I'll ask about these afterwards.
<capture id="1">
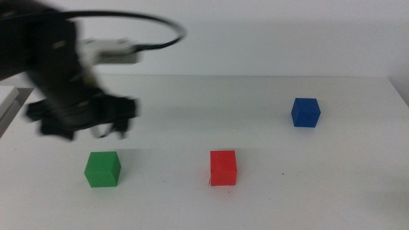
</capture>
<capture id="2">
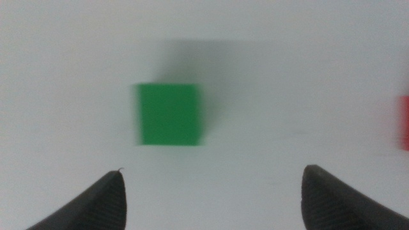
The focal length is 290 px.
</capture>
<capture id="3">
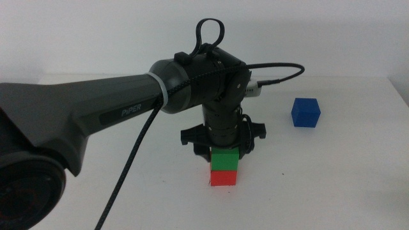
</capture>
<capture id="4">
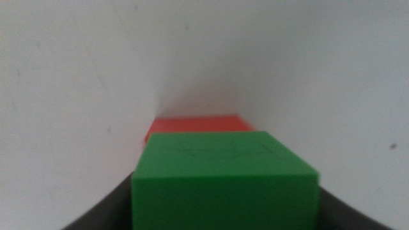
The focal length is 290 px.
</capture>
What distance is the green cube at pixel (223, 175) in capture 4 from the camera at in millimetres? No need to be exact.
85 millimeters
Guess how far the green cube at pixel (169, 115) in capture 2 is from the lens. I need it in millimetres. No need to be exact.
226 millimeters
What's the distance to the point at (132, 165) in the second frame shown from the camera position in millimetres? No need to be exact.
281 millimeters
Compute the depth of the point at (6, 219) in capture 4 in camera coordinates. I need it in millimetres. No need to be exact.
171 millimeters
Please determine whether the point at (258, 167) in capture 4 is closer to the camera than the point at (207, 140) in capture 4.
yep
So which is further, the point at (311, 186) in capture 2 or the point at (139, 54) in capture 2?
the point at (139, 54) in capture 2
